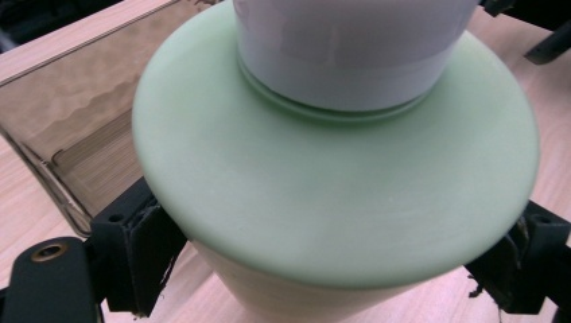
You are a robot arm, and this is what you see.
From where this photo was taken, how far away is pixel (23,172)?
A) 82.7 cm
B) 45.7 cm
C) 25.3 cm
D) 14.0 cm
C
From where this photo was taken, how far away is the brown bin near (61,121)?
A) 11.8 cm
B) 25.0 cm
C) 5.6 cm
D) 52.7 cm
B
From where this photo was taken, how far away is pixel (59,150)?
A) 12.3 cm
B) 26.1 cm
B
